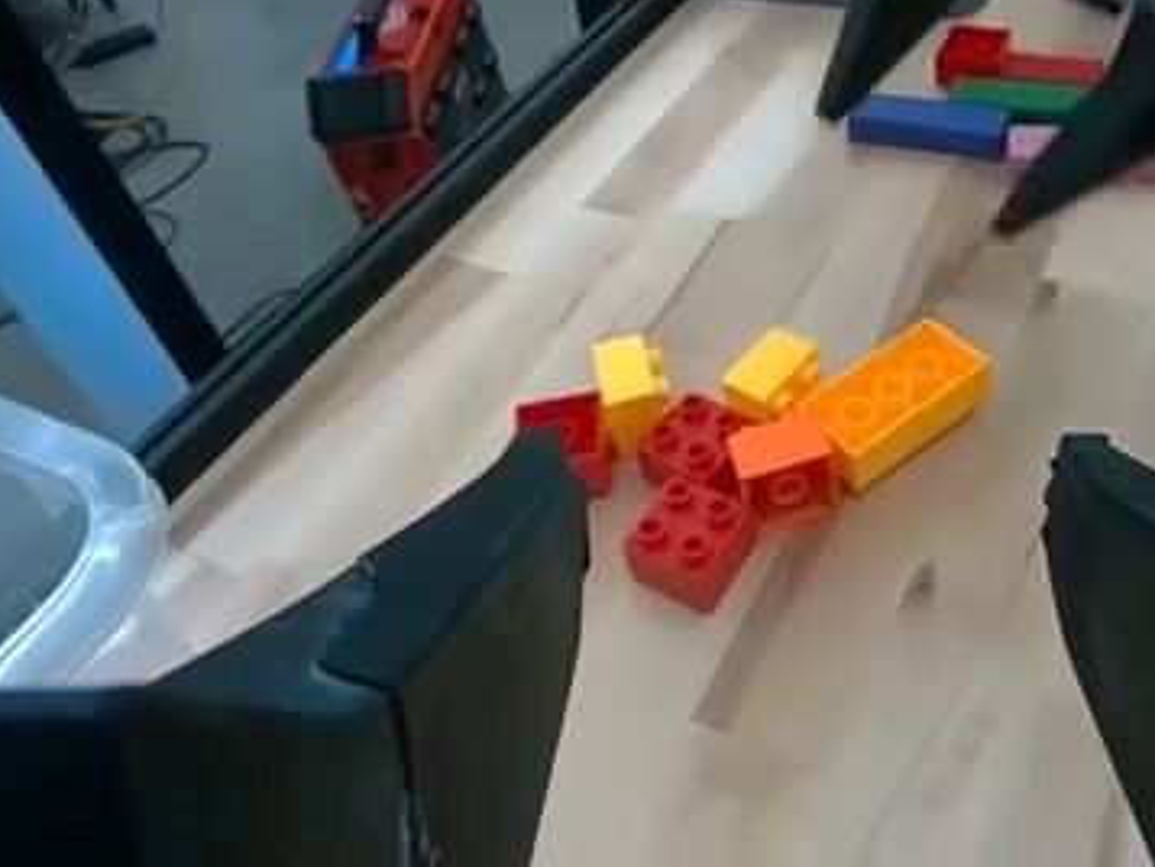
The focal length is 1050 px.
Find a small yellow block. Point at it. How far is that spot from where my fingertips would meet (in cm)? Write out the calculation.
Where the fingertips would meet: pixel (821, 478), depth ~ 11.0 cm
Small yellow block: pixel (774, 370), depth ~ 36.8 cm
Ahead = object depth - fingertip depth = 36.8 - 11.0 = 25.8 cm
Right of the fingertips ~ 0.8 cm
Down from the fingertips ~ 0.7 cm
Total distance = sqrt(ahead**2 + right**2 + down**2) = sqrt(25.8**2 + 0.8**2 + 0.7**2) = 25.8 cm
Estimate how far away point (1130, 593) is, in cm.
8.5
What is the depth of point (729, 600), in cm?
34.0
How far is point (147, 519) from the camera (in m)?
0.209
